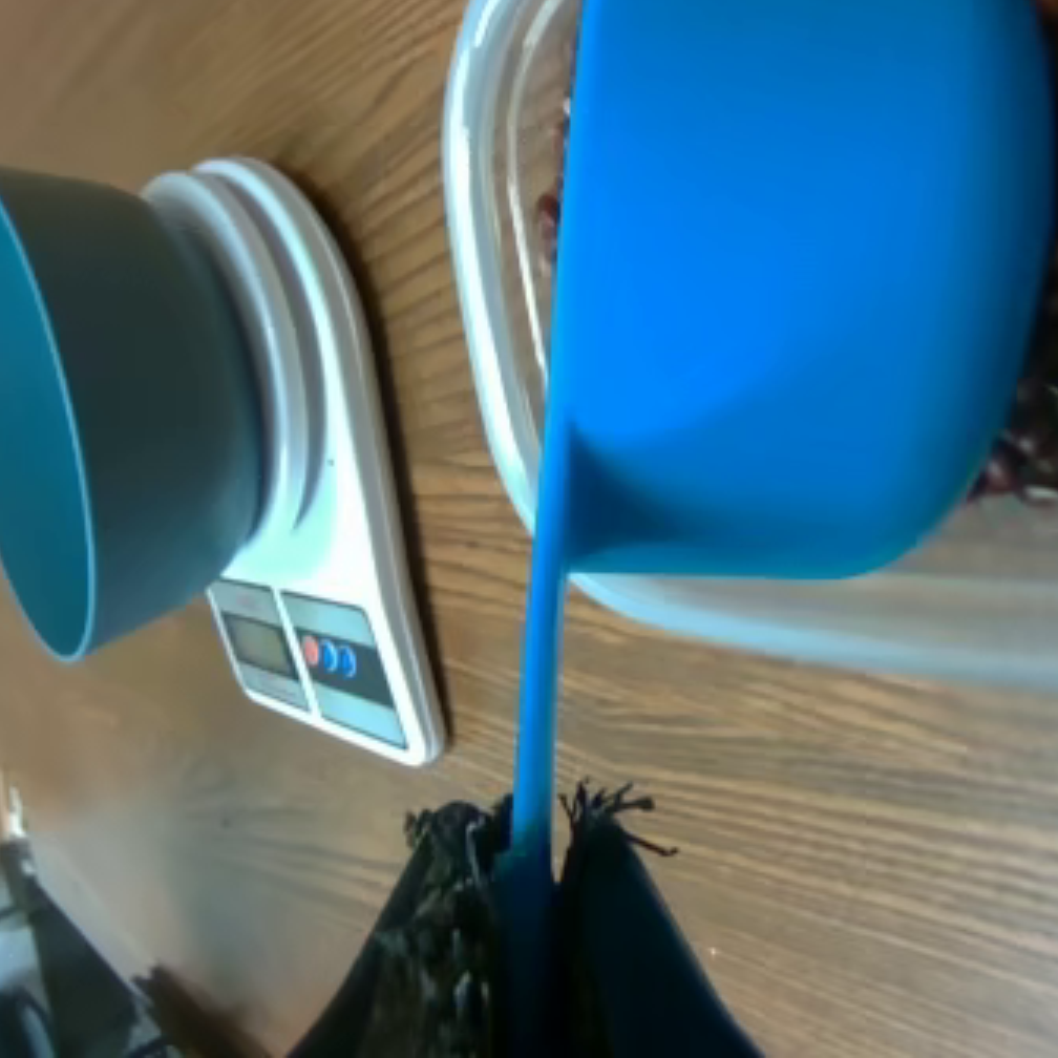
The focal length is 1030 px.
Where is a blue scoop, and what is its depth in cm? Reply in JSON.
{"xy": [810, 99], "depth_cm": 10.2}
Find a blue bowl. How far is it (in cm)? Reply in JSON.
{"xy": [105, 401], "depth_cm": 28.1}
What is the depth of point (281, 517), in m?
0.35
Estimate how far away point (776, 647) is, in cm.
14.9
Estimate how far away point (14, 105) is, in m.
0.61
